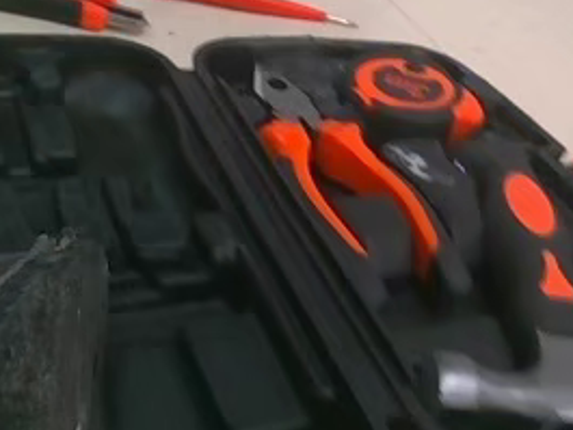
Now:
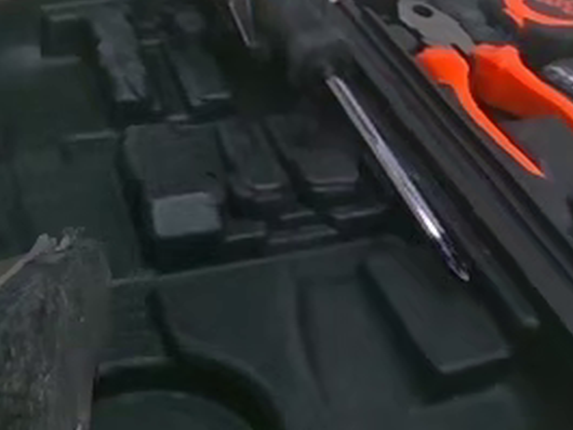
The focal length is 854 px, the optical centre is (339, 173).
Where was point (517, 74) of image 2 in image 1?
[357, 152]
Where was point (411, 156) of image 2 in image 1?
[242, 227]
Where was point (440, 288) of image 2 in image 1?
[250, 357]
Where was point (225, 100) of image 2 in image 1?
[70, 159]
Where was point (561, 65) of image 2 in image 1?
[400, 145]
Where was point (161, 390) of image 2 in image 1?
out of view
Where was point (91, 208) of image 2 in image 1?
out of view
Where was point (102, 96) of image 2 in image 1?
out of view
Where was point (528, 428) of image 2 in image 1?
out of view
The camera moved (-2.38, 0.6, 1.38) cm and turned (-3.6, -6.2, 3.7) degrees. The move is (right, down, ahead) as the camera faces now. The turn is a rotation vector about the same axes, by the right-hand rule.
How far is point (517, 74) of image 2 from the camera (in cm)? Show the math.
Match in image 1: (357, 152)
Lens distortion: small
Corrected for the turn = (357, 152) rotated by (3.6, 6.2, -3.7) degrees = (447, 94)
Parallax in x = 447 - 517 = -70 px
Pixels from centre = 447 - 339 = 108 px
Depth = (focal length * move right - pixels from centre * move ahead) / parallax = (854 * (-2.38) - 108 * 1.38) / (-70) = (-2032.52 - 149.04) / (-70) = -2181.56 / (-70) = 31.2 cm
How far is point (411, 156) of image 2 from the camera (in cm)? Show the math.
Match in image 1: (242, 227)
Lens distortion: small
Corrected for the turn = (242, 227) rotated by (3.6, 6.2, -3.7) degrees = (337, 176)
Parallax in x = 337 - 411 = -74 px
Pixels from centre = 337 - 339 = -2 px
Depth = (focal length * move right - pixels from centre * move ahead) / parallax = (854 * (-2.38) - (-2) * 1.38) / (-74) = (-2032.52 - (-2.76)) / (-74) = -2029.76 / (-74) = 27.4 cm
